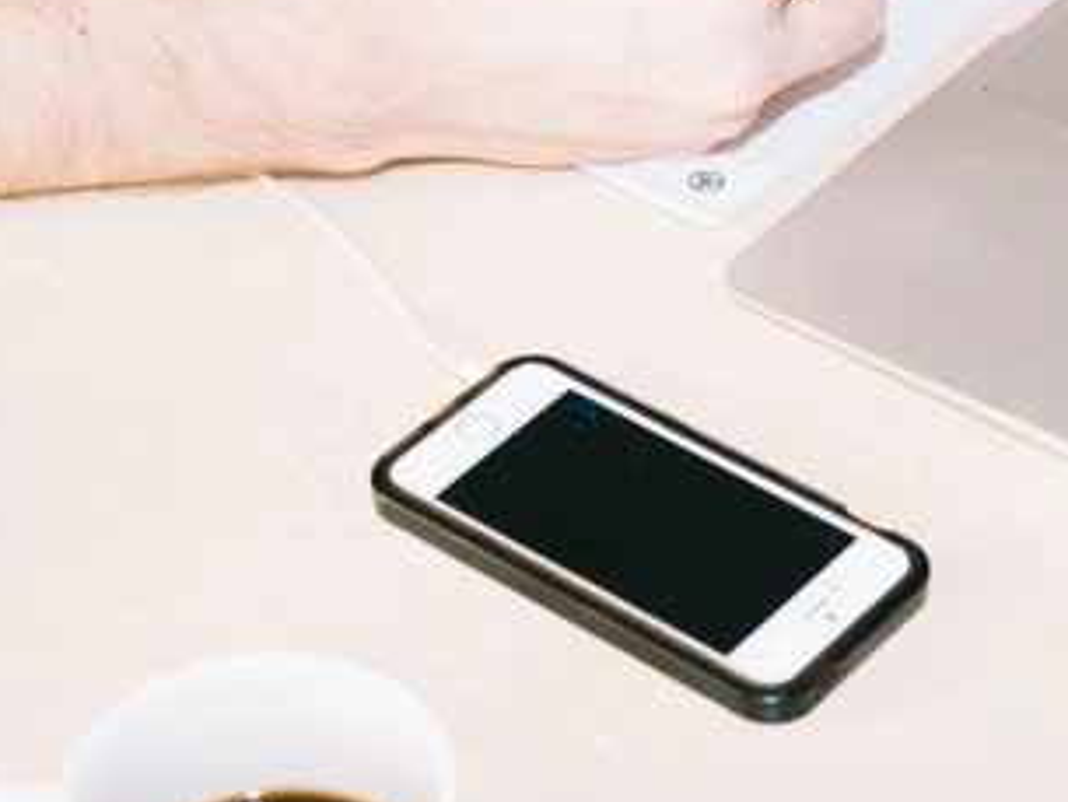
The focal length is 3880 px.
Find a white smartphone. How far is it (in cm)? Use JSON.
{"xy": [656, 534], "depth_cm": 97.9}
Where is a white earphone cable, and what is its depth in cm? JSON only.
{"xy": [383, 288], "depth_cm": 106.8}
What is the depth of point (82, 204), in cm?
110.7
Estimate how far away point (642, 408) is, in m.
1.010
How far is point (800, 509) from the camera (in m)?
0.980
